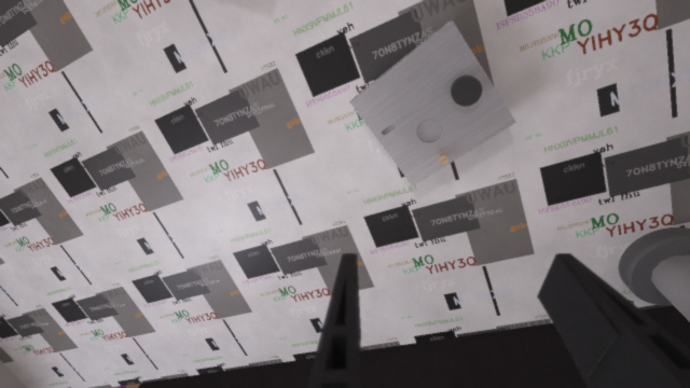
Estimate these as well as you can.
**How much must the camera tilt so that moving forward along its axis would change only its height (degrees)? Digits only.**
26

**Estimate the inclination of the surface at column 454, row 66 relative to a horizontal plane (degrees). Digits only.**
0

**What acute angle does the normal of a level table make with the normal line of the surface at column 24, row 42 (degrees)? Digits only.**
0

